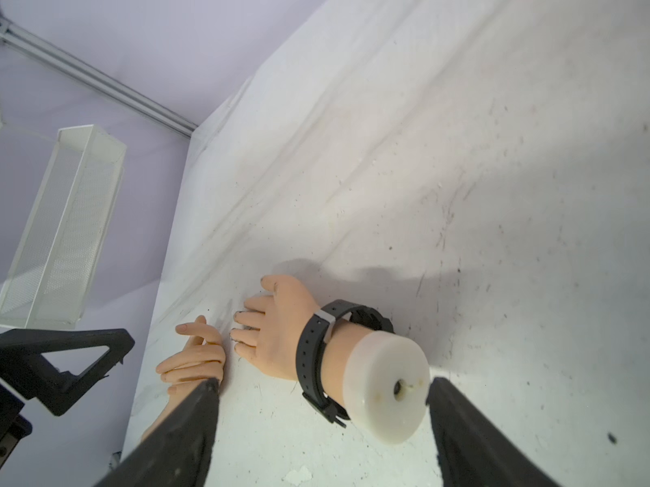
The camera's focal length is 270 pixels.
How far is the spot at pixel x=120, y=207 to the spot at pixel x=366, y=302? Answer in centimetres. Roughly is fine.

65 cm

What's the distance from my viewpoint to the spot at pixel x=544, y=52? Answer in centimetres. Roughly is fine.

18 cm

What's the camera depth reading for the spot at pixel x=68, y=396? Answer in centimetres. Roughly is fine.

20 cm

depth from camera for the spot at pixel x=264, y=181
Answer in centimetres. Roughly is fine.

39 cm

